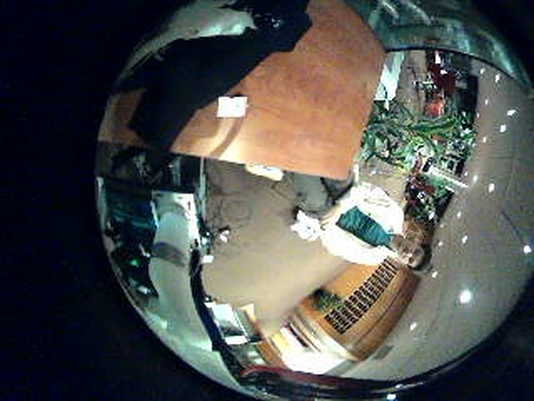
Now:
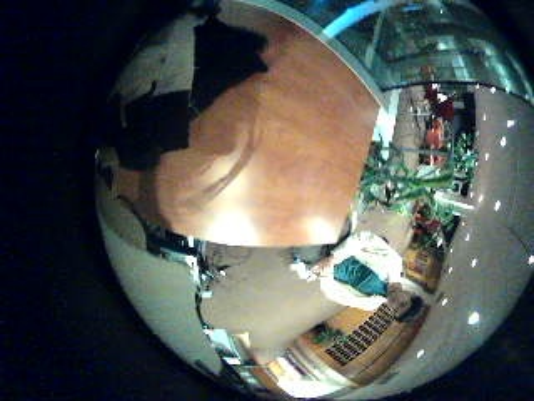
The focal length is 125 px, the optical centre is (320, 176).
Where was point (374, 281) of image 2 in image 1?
[378, 231]
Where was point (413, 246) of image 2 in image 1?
[405, 216]
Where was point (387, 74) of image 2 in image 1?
[391, 37]
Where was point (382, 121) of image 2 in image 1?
[386, 79]
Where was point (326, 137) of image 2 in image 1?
[339, 64]
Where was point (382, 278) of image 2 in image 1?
[386, 229]
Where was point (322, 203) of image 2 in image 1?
[335, 128]
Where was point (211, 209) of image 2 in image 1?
[220, 115]
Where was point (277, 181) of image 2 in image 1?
[294, 93]
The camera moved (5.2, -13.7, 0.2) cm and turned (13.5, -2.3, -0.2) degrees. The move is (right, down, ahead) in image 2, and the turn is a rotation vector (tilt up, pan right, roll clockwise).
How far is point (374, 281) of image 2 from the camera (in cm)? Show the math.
In image 1: (378, 231)
Lens distortion: too large to triangulate
Depth by eye ~ 59.2 cm
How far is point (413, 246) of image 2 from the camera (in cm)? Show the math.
In image 1: (405, 216)
Lens distortion: too large to triangulate
Depth by eye ~ 462.5 cm
